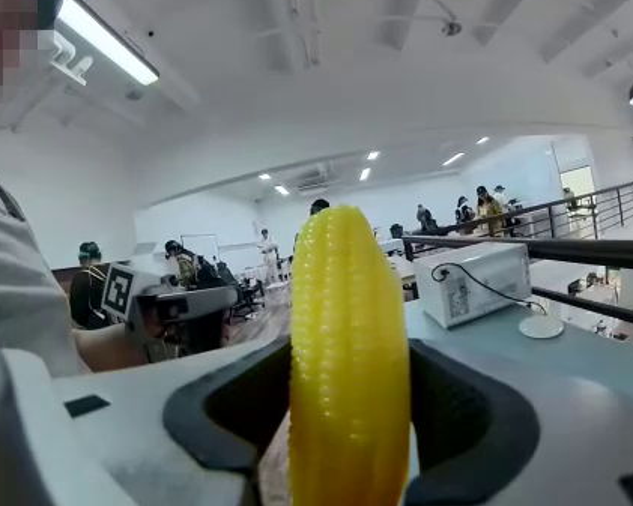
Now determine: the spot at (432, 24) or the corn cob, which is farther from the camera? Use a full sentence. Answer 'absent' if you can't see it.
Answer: Of the spot at (432, 24) and the corn cob, the more remote from the camera is the spot at (432, 24).
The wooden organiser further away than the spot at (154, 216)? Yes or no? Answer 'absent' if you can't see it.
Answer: absent
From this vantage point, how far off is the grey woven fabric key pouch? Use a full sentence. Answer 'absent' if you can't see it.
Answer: absent
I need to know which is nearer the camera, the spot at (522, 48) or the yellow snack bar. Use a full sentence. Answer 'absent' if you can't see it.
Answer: absent
